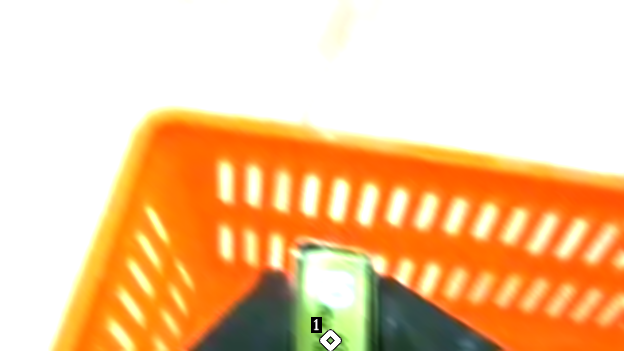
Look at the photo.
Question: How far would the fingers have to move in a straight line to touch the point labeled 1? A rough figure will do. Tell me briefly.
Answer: The separation between the fingertips and the point labeled 1 measures 0.02 m.

